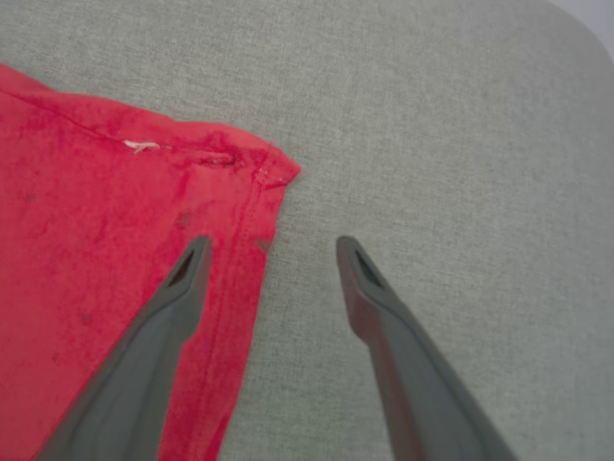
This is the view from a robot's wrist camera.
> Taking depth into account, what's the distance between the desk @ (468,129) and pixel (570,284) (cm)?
Close to 11.4 centimeters.
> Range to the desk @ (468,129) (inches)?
Roughly 8.3 inches from the viewpoint.
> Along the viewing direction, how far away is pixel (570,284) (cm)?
20.8 centimeters or so.
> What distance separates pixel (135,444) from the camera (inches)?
2.1 inches.
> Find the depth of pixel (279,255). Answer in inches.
That's 6.3 inches.
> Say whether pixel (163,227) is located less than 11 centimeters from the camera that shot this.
no
